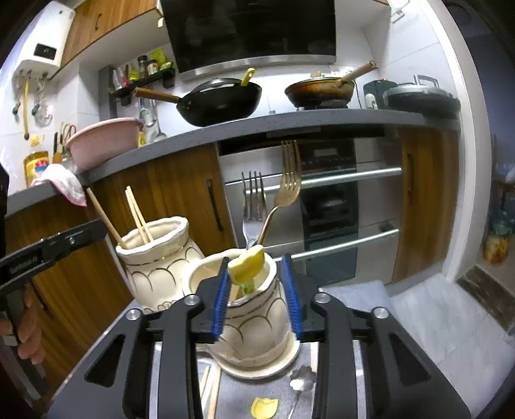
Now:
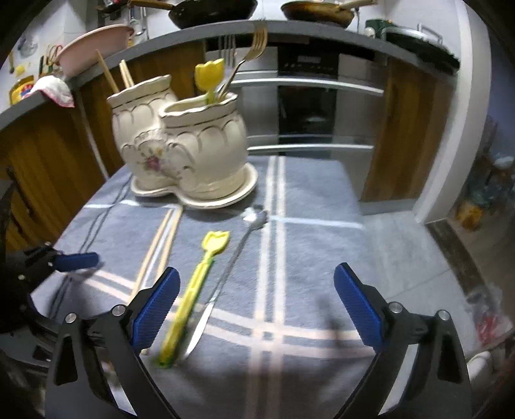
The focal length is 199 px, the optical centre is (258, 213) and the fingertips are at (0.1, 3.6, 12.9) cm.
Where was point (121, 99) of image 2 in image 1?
[134, 259]
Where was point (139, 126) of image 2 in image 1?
[160, 294]
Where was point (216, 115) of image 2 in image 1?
[258, 304]
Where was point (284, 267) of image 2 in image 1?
out of view
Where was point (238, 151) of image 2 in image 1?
[282, 327]
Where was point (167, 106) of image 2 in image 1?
[191, 271]
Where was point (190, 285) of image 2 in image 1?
out of view
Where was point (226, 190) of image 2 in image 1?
[269, 357]
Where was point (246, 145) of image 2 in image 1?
[287, 313]
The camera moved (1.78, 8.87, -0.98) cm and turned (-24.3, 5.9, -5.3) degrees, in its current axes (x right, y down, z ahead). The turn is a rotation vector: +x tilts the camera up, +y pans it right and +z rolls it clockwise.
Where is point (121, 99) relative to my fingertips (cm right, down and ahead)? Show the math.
In image 1: (134, 259)
Lens distortion: too large to triangulate
Estimated depth ≈ 14.7 cm
Right of the camera ≈ -14.4 cm
Down from the camera ≈ -12.0 cm
From the fingertips = (right, down, depth) - fingertips = (-14.4, -12.0, 14.7) - (0.1, 3.6, 12.9) = (-14.5, -15.6, 1.8) cm
Between the fingers? no
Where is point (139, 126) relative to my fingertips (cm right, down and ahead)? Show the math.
In image 1: (160, 294)
Lens distortion: too large to triangulate
Estimated depth ≈ 16.8 cm
Right of the camera ≈ -12.5 cm
Down from the camera ≈ -9.2 cm
From the fingertips = (right, down, depth) - fingertips = (-12.5, -9.2, 16.8) - (0.1, 3.6, 12.9) = (-12.6, -12.8, 3.9) cm
Between the fingers? no
